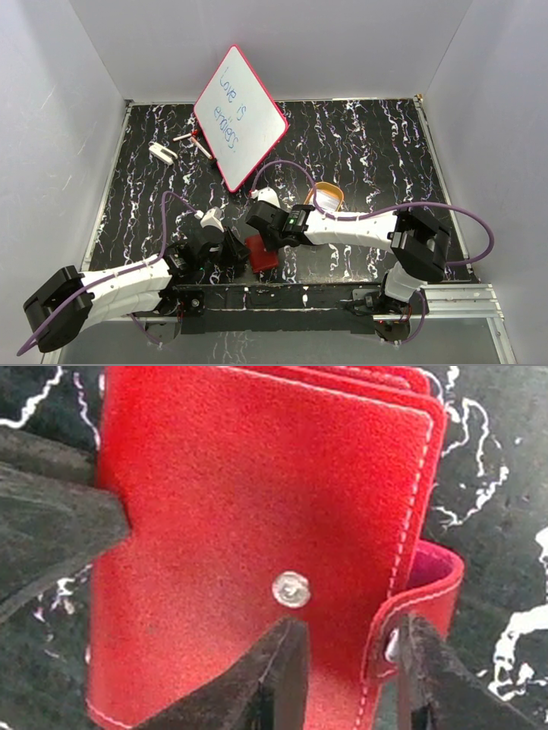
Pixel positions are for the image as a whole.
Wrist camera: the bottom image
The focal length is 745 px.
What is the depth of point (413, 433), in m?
0.15
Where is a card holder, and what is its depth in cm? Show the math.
Pixel: (250, 539)
Edges: (129, 530), (456, 596)
Span in the image = sqrt((456 - 129)^2 + (596 - 530)^2) = 334 px
True span: about 7.8 cm
Depth = focal length * true span / span in the image = 745 * 7.8 / 334 = 17.4 cm
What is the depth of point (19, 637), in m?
0.21
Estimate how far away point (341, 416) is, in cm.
15.6
